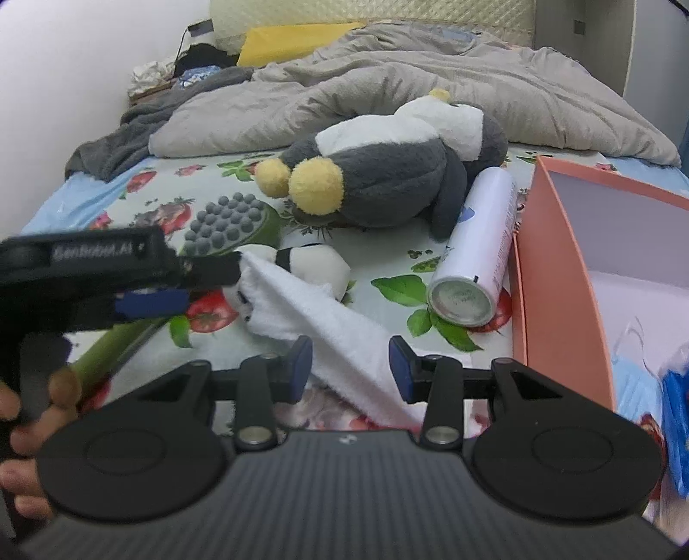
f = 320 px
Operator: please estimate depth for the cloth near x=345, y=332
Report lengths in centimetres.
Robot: 19.7 cm.
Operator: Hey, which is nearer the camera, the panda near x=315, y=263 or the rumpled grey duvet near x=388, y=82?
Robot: The panda.
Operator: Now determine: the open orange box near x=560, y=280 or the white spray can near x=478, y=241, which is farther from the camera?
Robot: The white spray can.
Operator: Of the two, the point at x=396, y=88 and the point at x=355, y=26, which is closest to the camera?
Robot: The point at x=396, y=88.
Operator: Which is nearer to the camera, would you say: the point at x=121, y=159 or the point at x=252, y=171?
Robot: The point at x=252, y=171.
